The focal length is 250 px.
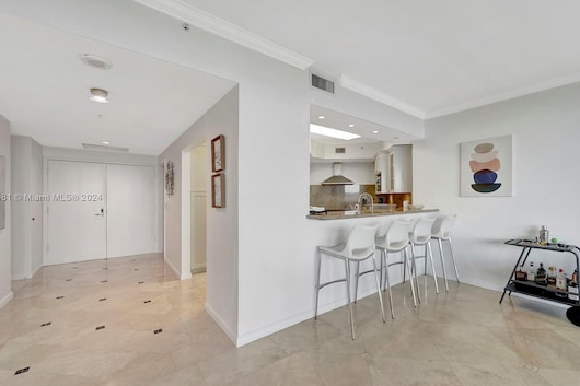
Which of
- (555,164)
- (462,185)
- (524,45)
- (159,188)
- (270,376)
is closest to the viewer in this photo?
(270,376)

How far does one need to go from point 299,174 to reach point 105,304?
2798mm

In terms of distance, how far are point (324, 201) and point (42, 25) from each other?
6.04 metres

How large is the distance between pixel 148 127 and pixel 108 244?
11.2 ft

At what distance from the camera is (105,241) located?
565 centimetres

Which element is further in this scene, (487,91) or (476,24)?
(487,91)

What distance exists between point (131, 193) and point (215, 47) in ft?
16.2

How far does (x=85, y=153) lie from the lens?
5.49m

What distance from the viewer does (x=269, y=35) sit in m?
2.18

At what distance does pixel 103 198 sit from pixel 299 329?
5.28 m

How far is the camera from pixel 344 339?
217cm

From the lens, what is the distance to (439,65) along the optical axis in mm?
2541

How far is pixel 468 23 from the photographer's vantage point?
191 cm

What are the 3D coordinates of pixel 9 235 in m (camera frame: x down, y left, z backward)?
(0.53, 3.34, -3.37)

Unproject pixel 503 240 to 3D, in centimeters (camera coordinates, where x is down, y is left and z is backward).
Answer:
(63, -286, -309)

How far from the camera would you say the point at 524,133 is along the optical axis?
2.94 m

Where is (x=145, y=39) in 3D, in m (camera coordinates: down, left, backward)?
(-1.04, 0.97, -1.85)

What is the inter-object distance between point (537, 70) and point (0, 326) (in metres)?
6.08

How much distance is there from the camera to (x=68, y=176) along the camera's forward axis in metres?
5.37

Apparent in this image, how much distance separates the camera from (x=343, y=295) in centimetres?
285

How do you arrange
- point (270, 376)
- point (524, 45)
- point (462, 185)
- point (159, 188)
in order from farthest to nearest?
point (159, 188)
point (462, 185)
point (524, 45)
point (270, 376)

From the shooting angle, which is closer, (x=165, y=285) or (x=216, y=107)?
(x=216, y=107)

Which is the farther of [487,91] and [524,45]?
[487,91]
